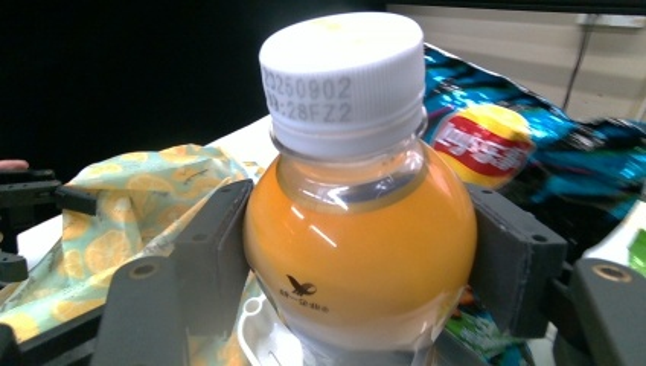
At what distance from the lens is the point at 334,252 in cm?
6.7

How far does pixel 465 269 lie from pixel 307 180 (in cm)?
4.3

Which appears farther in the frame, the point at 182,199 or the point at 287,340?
the point at 182,199

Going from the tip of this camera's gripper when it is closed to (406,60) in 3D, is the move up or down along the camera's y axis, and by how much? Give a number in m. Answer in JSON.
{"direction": "up", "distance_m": 0.027}

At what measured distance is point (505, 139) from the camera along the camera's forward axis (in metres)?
0.181

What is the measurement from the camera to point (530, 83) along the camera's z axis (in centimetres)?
130.9

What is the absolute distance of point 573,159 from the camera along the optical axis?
6.77 inches

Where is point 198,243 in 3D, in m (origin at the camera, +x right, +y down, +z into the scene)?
(-0.026, 0.013, 0.070)

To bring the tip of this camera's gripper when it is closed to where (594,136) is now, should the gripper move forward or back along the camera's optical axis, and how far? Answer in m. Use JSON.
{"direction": "forward", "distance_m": 0.051}

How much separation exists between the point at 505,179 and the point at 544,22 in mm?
1337

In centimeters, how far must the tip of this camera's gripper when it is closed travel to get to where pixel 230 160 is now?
26.5

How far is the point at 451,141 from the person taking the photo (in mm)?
206

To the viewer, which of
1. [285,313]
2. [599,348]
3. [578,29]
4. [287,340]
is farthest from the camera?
[578,29]

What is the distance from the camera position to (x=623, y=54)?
42.26 inches

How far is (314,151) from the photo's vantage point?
61 mm

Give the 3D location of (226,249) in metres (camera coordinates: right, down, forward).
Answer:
(-0.022, 0.015, 0.075)

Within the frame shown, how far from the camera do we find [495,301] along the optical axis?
0.081m

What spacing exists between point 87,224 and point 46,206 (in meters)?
0.039

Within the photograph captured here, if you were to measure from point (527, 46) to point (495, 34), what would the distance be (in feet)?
0.434

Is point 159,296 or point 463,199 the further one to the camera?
point 463,199

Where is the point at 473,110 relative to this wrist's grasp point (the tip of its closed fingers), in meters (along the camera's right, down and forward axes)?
(0.082, -0.050, 0.087)

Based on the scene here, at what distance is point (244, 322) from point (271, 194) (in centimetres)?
22.4

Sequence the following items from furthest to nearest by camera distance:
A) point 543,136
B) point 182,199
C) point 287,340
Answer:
point 182,199
point 287,340
point 543,136

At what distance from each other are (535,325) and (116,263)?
0.368m

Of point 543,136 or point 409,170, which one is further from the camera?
point 543,136

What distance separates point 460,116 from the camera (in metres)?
0.204

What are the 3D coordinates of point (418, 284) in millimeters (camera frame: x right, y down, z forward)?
(20, 21, 68)
